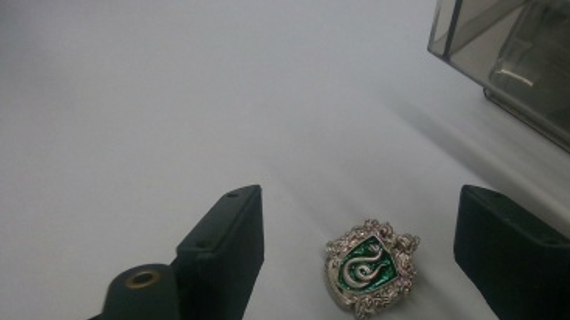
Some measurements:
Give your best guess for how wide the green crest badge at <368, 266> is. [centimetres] My estimate is 3.9 cm.
